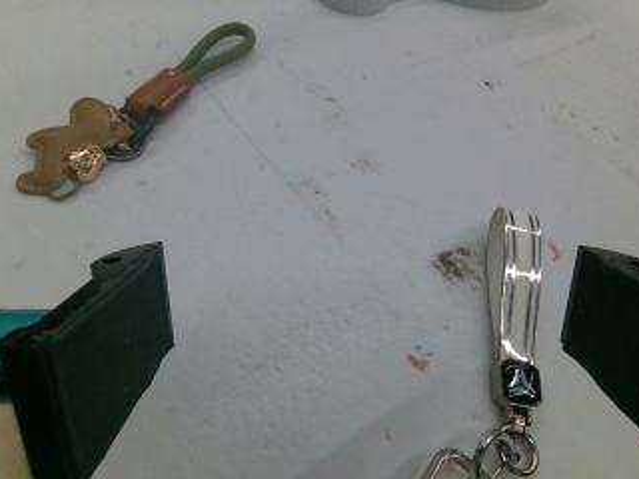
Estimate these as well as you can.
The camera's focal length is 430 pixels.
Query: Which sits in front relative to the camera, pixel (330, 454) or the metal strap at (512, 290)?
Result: pixel (330, 454)
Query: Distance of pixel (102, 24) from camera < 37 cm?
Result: Yes.
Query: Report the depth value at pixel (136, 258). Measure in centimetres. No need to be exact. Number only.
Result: 9
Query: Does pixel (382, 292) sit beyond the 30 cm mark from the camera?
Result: No.
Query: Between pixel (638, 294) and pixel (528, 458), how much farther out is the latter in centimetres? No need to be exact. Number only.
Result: 7
